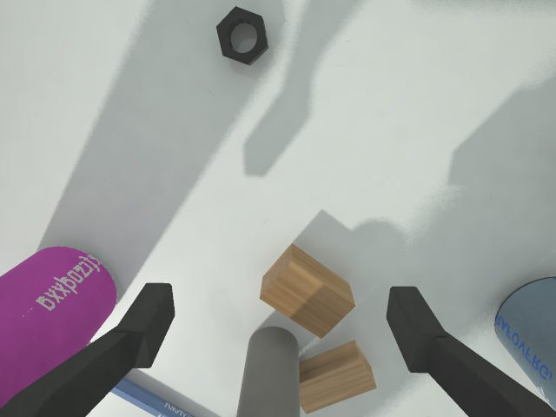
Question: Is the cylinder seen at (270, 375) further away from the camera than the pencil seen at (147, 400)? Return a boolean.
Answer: false

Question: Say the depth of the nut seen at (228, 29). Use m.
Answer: 0.140m

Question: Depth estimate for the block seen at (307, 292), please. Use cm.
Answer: 17.0cm

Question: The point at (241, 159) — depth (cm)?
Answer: 16.9cm

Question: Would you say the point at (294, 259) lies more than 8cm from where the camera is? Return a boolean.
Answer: true

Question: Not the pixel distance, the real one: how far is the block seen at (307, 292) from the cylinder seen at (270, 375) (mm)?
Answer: 45mm

